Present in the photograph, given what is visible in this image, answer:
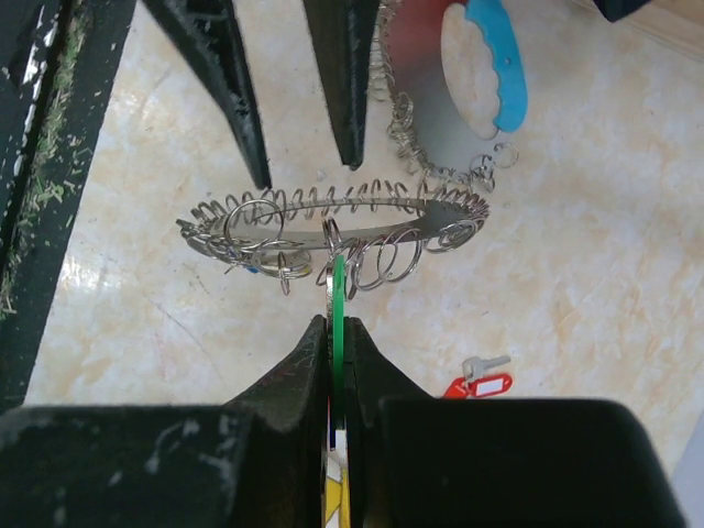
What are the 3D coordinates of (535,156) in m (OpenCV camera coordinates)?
(0.171, -0.103, 0.399)

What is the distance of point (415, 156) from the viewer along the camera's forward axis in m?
0.370

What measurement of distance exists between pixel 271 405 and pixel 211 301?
301 mm

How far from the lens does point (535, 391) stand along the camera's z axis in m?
0.454

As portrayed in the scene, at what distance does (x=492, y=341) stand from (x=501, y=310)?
0.032 m

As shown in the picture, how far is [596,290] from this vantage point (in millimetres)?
447

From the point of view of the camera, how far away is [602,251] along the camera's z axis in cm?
43.9

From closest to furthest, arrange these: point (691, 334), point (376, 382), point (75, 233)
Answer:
point (376, 382) → point (75, 233) → point (691, 334)

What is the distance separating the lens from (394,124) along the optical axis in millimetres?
360

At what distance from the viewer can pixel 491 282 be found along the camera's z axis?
1.361 feet

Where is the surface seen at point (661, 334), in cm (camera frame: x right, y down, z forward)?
(35.0, 7.6, 48.1)

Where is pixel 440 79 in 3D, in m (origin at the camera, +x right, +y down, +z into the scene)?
(0.075, -0.158, 0.362)

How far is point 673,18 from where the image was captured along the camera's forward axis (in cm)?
36.4

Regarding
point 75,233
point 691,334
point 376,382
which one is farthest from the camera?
point 691,334

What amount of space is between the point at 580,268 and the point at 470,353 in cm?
14.3

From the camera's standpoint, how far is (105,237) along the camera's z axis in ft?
1.074

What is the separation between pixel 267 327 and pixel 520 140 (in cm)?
28.3

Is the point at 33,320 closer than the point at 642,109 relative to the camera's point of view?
Yes

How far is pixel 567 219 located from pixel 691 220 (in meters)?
0.159

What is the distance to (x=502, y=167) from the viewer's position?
392 millimetres

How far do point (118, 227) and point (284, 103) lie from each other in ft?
0.524

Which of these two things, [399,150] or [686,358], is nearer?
[399,150]
